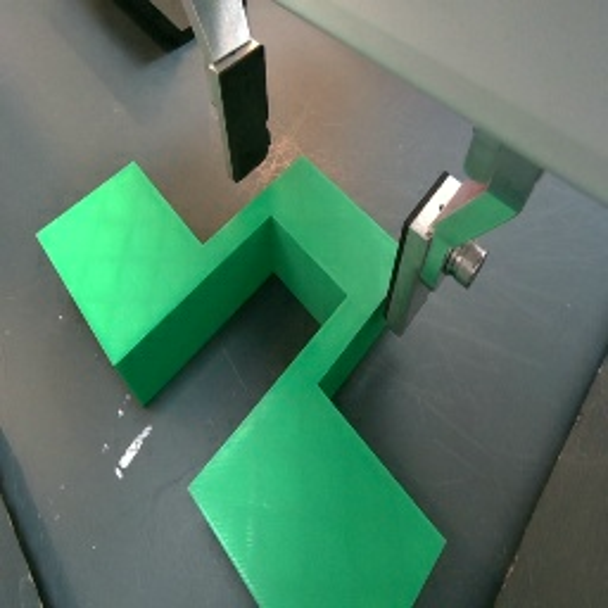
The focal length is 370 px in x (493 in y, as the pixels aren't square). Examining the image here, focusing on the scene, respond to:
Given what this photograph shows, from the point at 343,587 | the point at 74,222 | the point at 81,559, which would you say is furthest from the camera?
the point at 74,222

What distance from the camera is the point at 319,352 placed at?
0.13m

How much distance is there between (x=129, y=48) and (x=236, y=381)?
201 mm

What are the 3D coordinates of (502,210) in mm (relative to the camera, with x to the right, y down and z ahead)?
(47, -16, 85)

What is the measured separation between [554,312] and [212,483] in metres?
0.16

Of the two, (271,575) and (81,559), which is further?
(81,559)

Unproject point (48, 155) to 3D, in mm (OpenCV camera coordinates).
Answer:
(-140, -62, 206)

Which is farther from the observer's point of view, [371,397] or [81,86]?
[81,86]

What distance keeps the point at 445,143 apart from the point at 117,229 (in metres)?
0.18

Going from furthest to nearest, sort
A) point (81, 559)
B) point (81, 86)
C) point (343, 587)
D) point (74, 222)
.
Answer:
1. point (81, 86)
2. point (74, 222)
3. point (81, 559)
4. point (343, 587)

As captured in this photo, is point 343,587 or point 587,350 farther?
point 587,350

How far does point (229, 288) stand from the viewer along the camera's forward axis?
15.3 cm

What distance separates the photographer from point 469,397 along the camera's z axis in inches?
5.95

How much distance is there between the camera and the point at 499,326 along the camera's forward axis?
16.5 centimetres

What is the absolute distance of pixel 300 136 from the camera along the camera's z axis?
0.21 m

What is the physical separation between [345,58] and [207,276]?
0.562 feet

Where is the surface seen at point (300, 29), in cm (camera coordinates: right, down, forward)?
(0.2, -14.5, 26.0)

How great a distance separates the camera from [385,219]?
0.621 ft

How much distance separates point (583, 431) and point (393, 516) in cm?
8.5

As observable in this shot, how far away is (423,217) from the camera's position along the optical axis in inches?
4.08

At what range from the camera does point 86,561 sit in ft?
0.41

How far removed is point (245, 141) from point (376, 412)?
9.9 centimetres

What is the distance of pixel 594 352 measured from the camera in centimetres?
16.0
